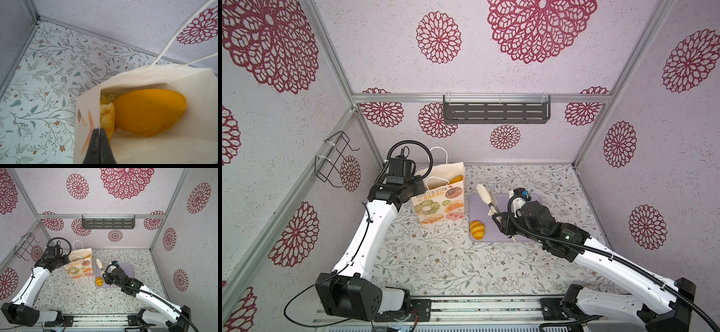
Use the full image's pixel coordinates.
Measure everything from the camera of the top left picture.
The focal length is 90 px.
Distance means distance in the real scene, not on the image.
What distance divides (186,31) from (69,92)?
57.1 centimetres

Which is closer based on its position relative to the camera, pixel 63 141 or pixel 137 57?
pixel 63 141

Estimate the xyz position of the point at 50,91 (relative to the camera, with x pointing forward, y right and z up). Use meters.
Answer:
(0.321, -0.219, -0.032)

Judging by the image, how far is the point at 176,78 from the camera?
18.3 centimetres

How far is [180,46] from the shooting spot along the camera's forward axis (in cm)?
53.5

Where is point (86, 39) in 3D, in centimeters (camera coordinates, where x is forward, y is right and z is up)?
(43.8, -11.2, 19.3)

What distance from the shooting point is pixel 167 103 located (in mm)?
171

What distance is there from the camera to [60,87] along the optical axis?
336mm

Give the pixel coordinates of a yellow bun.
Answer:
(106, 118)

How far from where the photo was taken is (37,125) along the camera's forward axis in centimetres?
27.9

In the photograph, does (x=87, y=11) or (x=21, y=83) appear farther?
(x=87, y=11)

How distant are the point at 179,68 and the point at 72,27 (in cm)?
46.4

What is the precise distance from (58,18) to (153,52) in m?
0.552

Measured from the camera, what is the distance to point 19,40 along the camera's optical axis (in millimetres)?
370

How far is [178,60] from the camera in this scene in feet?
2.026

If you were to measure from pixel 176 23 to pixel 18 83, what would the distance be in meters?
0.668

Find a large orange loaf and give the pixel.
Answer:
(149, 113)

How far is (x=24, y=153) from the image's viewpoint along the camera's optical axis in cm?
24.9

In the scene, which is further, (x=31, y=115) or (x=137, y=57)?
(x=137, y=57)
